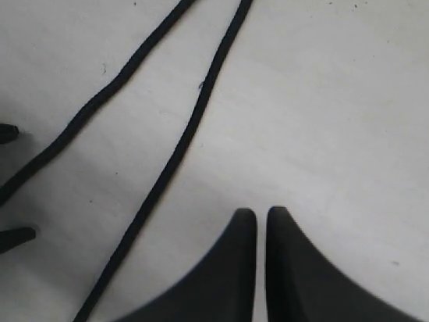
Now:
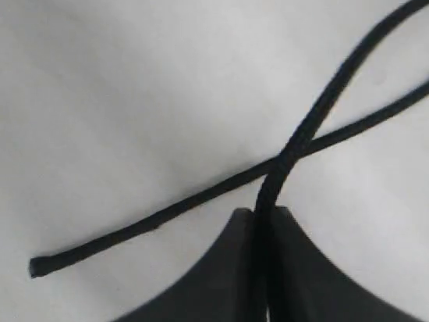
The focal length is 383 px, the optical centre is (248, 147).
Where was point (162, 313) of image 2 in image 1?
on the gripper
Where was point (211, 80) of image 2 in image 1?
out of view
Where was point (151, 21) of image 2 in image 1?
out of view
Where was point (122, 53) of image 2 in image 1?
out of view
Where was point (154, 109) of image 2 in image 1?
out of view
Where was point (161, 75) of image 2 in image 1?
out of view
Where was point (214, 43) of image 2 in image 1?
out of view
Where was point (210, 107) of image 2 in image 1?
out of view
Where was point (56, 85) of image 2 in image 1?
out of view
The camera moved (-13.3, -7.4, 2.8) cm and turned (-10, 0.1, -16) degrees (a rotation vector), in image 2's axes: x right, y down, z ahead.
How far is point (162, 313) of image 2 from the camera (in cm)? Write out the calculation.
Match in image 1: it moves with the camera, so can't triangulate
Depth by eye ≈ 6.1 cm
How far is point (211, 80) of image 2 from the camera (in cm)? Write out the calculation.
Match in image 1: out of view, so can't triangulate
Depth by eye ≈ 19.0 cm
